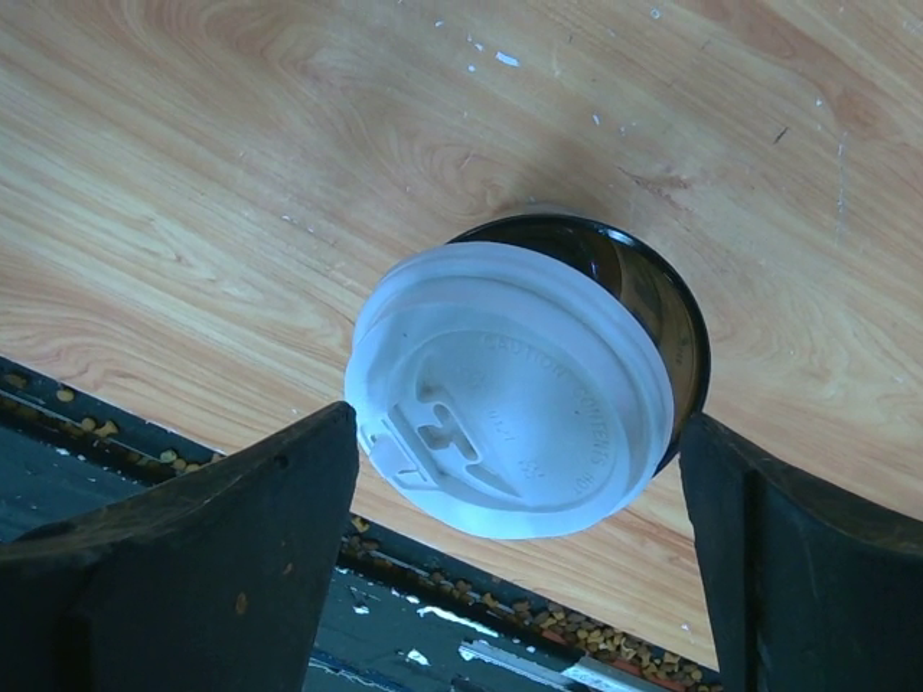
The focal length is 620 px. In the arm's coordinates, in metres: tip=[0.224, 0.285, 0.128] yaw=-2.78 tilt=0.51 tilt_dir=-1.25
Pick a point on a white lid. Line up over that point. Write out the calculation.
White lid: pixel (508, 388)
Going straight down, the gripper lands at: (517, 416)
Gap right in the image ≈ -0.003 m
Gap up in the image ≈ 0.007 m
Image right, in the arm's axes = (cos(yaw), sin(yaw)) = (cos(-2.78), sin(-2.78)) = (-0.935, -0.354)
Image up, in the arm's axes = (-sin(yaw), cos(yaw)) = (0.354, -0.935)
Move = gap right * image right + gap up * image up = -0.003 * (-0.935, -0.354) + 0.007 * (0.354, -0.935) = (0.005, -0.005) m
Target = tip + move = (0.224, 0.285) + (0.005, -0.005) = (0.229, 0.280) m
Distance to move = sqrt(0.005^2 + (-0.005)^2) = 0.007 m
Lined up before moving (within 0.02 m)? 0.007 < 0.02, so yes
